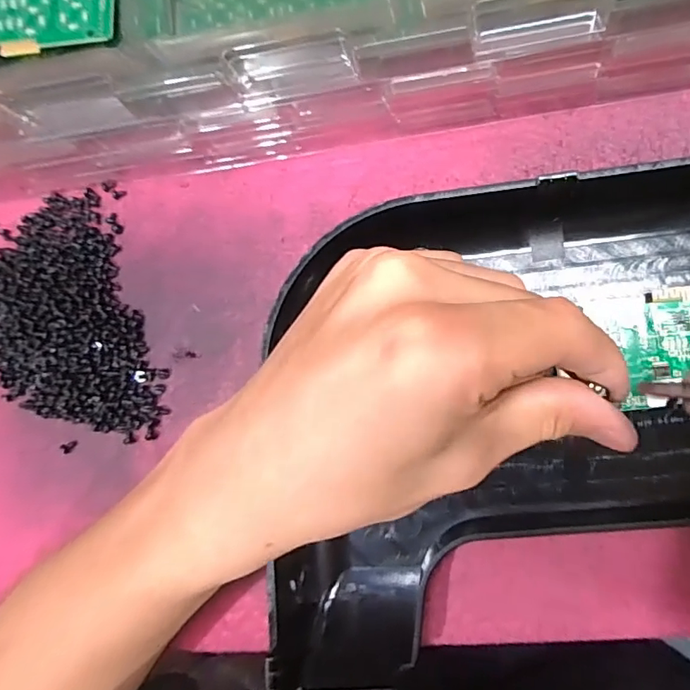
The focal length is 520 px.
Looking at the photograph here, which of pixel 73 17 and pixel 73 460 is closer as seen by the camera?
pixel 73 17

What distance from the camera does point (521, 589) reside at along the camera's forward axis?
223 mm

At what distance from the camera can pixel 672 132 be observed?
21.6cm

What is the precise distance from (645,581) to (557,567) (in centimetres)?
3.5

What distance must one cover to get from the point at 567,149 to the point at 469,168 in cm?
4.9

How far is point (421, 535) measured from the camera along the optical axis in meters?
0.236

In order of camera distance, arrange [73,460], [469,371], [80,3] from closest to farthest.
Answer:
[469,371] → [80,3] → [73,460]

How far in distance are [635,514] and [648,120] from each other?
17.9 centimetres

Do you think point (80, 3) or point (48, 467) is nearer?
point (80, 3)

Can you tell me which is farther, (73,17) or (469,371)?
(73,17)

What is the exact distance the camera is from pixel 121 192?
0.944 feet

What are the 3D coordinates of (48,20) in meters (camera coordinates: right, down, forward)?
(-0.129, -0.145, 0.234)

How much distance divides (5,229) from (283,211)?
0.503ft

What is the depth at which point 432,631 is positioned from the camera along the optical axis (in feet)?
0.771

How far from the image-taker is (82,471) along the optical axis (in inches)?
11.15

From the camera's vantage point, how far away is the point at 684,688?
0.366 meters

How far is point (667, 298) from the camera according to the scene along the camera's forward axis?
211 mm

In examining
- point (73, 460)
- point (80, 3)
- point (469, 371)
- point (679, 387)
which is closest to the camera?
point (469, 371)

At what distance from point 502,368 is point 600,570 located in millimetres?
145

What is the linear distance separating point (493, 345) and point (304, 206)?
170 mm

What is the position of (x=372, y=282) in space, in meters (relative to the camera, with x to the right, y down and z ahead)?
(0.008, -0.016, 0.127)

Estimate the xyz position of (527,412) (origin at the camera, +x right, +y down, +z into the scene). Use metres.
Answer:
(0.054, 0.019, 0.148)

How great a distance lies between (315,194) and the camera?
0.261 meters
